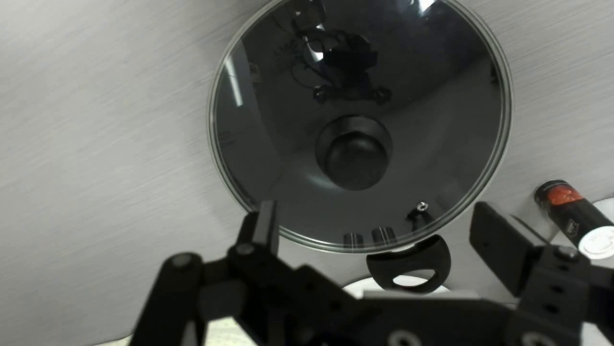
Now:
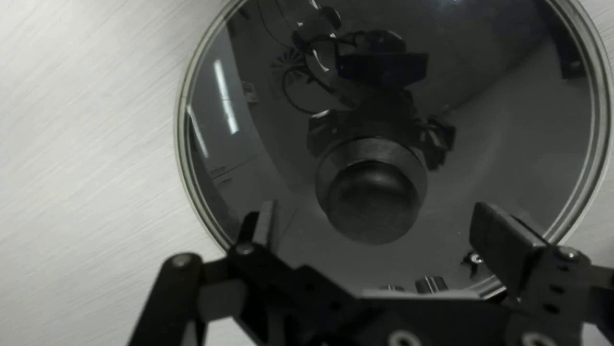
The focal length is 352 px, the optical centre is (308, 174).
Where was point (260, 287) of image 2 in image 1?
on the gripper
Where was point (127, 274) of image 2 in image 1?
[123, 224]
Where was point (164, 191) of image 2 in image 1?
[168, 150]
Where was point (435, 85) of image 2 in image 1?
[402, 79]
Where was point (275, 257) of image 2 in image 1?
on the gripper
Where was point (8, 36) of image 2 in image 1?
[35, 0]
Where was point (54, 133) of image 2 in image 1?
[69, 92]
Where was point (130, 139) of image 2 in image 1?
[141, 102]
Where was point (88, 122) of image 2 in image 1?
[103, 84]
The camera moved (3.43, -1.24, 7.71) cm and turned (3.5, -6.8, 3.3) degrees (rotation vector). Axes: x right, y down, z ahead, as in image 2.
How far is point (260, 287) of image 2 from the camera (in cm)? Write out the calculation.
Same point in image 1: it moves with the camera, so can't triangulate
Estimated depth ≈ 9.8 cm
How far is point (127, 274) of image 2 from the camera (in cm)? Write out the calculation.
Same point in image 1: (123, 224)
Lens distortion: small
Corrected for the turn = (123, 224) rotated by (-3.5, 6.8, -3.3) degrees = (175, 252)
Parallax in x = 175 - 127 = 48 px
Pixels from centre = 175 - 308 = -133 px
Depth = (focal length × move right - pixels from centre × move ahead) / parallax = (352 × 3.43 - (-133) × 7.71) / 48 = (1207.36 - (-1025.43)) / 48 = 2232.79 / 48 = 46.5 cm
